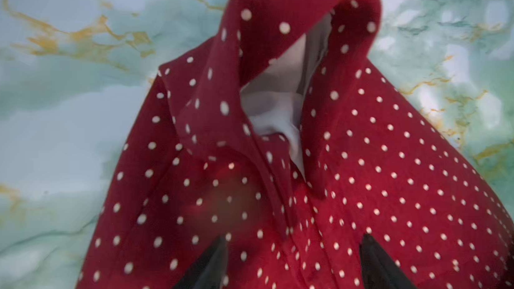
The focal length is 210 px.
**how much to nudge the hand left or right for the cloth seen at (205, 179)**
Around 44 mm left.

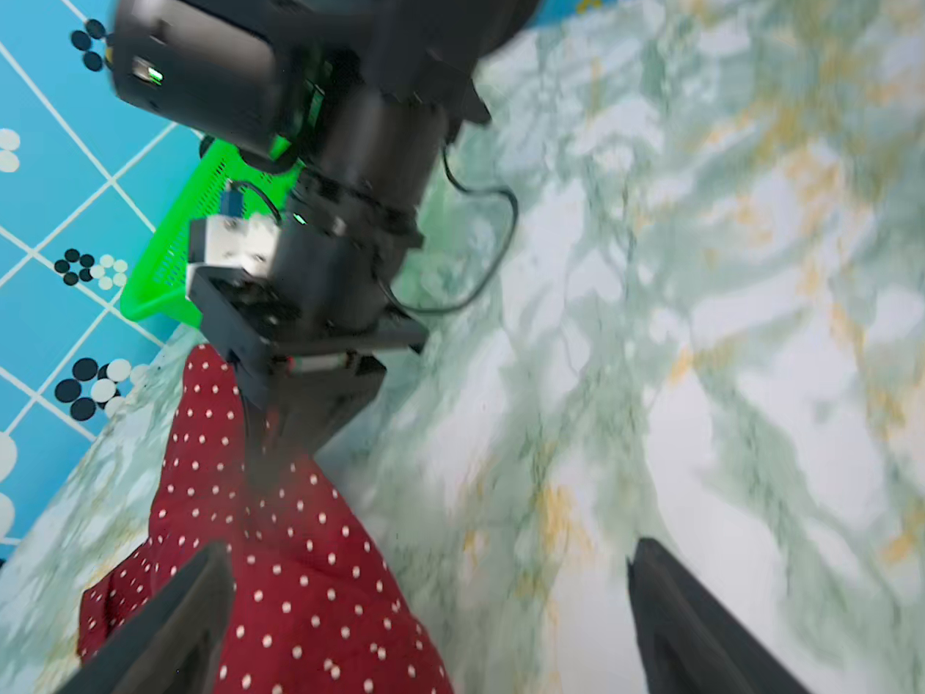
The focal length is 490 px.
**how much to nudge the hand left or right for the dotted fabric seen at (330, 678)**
Around 35 mm left.

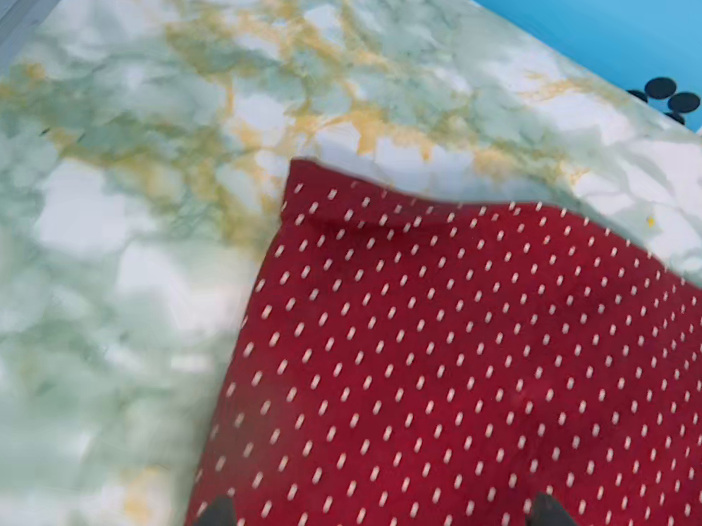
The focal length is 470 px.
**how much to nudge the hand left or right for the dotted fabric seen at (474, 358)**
Around 58 mm right.

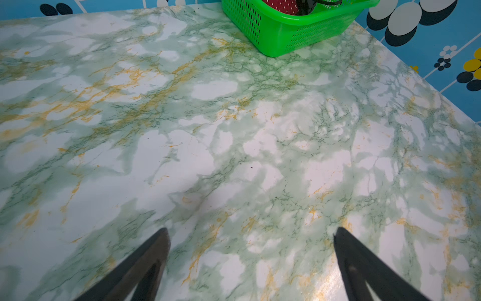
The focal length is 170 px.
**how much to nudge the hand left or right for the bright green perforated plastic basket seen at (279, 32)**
Around 58 mm right.

